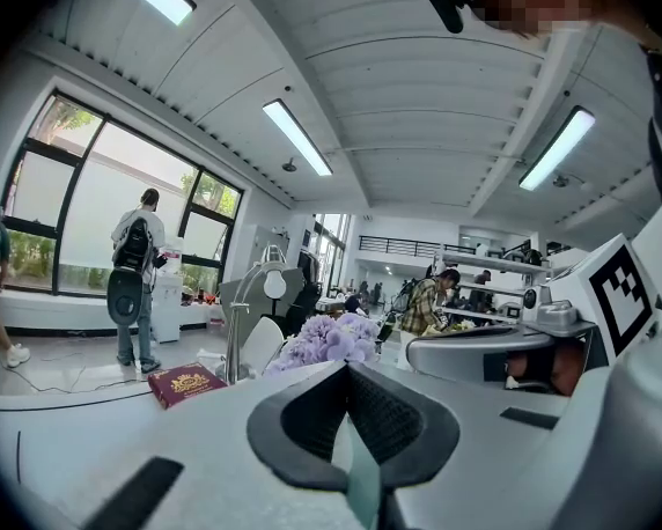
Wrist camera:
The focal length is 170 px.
blooms position in the image:
(326, 338)
range to the surface at (414, 137):
163 centimetres
the surface at (316, 352) / the surface at (210, 167) distance:
343 centimetres
